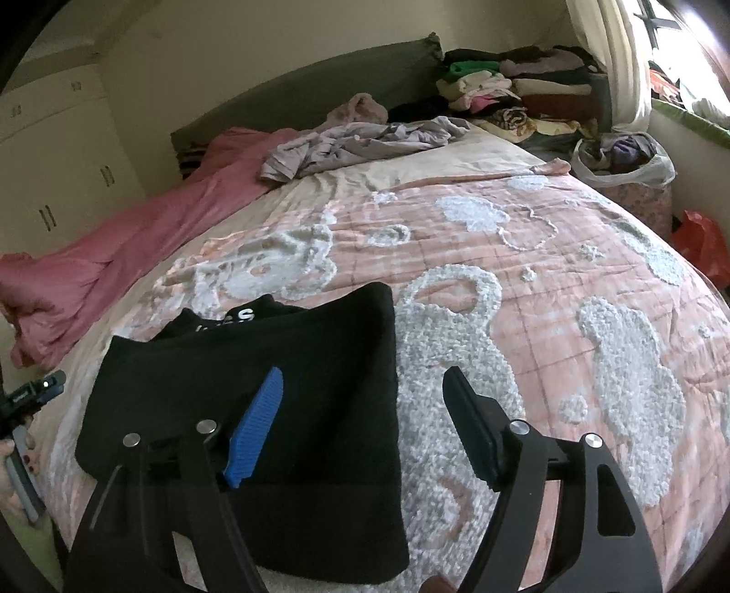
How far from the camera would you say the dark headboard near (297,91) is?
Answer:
145.9 cm
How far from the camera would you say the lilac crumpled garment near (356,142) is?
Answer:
79.3 cm
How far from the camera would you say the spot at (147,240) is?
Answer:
72.3 cm
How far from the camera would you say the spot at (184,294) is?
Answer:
42.9 cm
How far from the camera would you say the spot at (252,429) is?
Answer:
8.0 cm
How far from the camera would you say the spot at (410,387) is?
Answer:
19.1 cm
